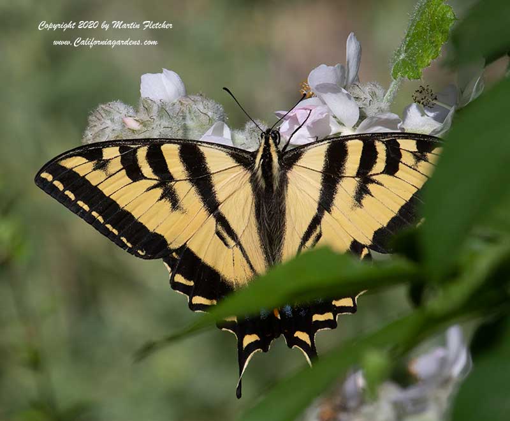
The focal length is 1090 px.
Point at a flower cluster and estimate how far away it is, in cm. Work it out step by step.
Pixel: (313, 112)
Edge pixels: (90, 118), (479, 93)
Span in the image = sqrt((479 - 90)**2 + (118 - 93)**2) = 390 px
Real span ~ 7.6 cm
Depth = focal length * real span / span in the image = 1090 * 7.6 / 390 = 21.2 cm
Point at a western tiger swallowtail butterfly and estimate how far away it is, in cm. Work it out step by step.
Pixel: (245, 211)
Edge pixels: (38, 185), (414, 214)
Span in the image = sqrt((414 - 38)**2 + (214 - 185)**2) = 377 px
Real span ~ 8.1 cm
Depth = focal length * real span / span in the image = 1090 * 8.1 / 377 = 23.4 cm
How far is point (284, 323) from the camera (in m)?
0.248
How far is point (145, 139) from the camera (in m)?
0.221
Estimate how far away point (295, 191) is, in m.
0.238
